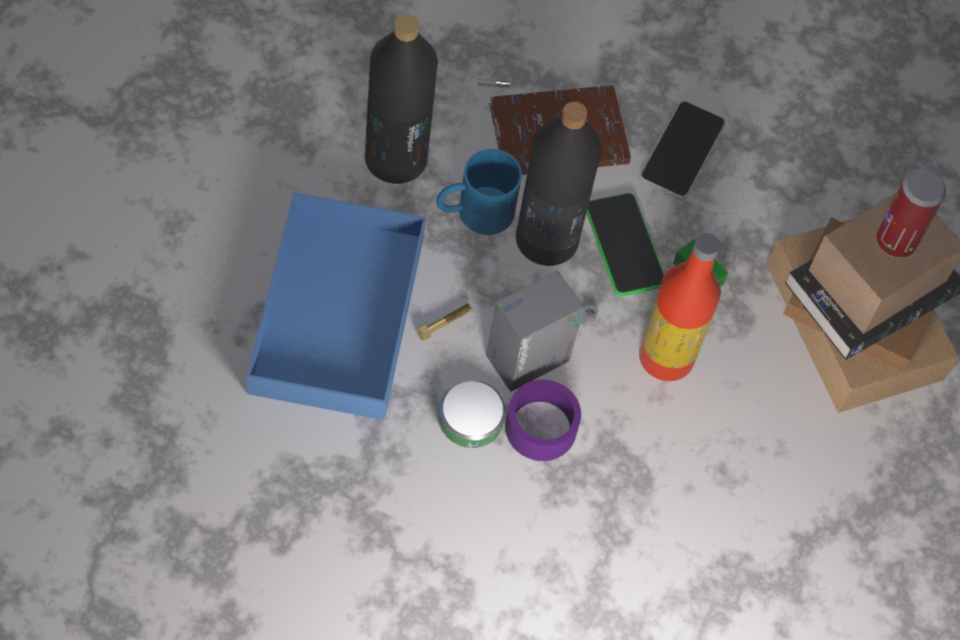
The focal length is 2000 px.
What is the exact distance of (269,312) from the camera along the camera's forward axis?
2.644 metres

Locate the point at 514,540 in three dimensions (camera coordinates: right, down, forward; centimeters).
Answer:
(4.4, 28.0, 253.4)

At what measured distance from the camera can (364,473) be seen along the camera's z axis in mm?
2560

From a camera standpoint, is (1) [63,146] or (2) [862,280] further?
(1) [63,146]

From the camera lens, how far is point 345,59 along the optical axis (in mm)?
2858

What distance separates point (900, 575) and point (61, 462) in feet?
3.539

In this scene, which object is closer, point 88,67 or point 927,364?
point 927,364

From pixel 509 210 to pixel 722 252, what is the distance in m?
0.305

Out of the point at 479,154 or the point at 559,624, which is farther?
the point at 479,154

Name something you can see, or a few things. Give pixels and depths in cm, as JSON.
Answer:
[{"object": "bottle", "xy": [400, 103], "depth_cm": 259.2}, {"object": "can", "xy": [911, 213], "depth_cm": 242.1}]

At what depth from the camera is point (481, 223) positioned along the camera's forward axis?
2716mm

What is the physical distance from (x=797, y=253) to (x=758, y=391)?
7.64 inches

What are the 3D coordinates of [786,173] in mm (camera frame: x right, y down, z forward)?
(434, -207, 2827)

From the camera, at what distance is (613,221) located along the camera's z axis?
108.56 inches

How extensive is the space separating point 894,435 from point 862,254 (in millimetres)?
279

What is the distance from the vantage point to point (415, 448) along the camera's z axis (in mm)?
2582

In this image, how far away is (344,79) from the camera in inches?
111.87

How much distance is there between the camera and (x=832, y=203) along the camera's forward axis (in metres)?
2.810
